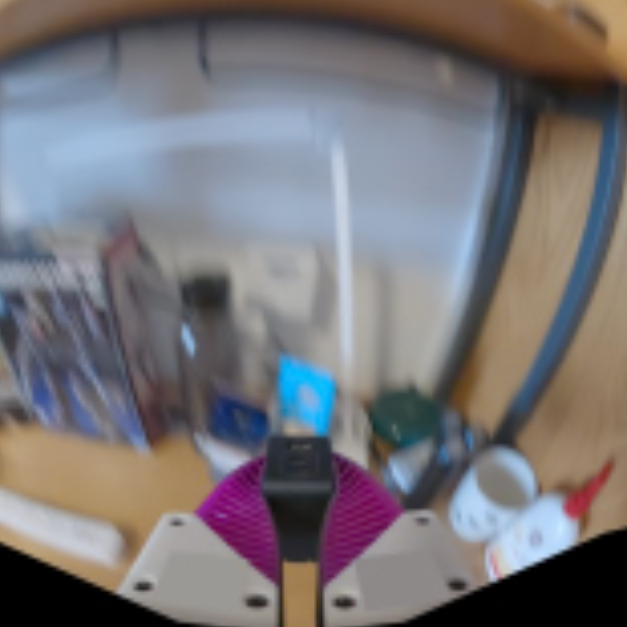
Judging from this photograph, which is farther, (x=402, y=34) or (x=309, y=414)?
(x=309, y=414)

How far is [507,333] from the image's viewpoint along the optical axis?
44.9 cm

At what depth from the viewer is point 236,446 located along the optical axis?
342mm

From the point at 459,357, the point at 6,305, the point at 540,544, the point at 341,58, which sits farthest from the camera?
the point at 459,357

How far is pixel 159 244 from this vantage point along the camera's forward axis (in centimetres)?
45.2

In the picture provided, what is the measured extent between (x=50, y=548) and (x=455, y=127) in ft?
2.460

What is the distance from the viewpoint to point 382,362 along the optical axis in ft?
1.941

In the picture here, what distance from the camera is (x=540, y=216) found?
37.6 centimetres

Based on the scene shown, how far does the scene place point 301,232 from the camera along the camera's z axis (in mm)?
467

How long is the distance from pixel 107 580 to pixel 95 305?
308mm

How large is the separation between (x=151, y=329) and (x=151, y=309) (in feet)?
0.112

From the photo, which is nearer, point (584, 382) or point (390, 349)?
point (584, 382)

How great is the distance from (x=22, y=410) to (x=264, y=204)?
476mm

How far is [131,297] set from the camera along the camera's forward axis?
339mm

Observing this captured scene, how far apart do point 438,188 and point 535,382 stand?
287 mm

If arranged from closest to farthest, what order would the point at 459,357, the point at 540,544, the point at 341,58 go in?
1. the point at 540,544
2. the point at 341,58
3. the point at 459,357

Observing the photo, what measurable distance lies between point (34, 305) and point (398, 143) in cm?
47.2

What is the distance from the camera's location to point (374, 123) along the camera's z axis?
39.9 cm

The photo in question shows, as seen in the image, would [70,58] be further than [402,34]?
Yes

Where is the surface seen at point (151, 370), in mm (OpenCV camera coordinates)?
(-208, 73, 421)

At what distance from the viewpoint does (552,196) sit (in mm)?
347

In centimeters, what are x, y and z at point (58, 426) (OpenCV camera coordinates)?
(-36.4, 16.4, 39.1)

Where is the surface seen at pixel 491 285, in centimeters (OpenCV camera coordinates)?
(26.3, -4.2, 47.5)
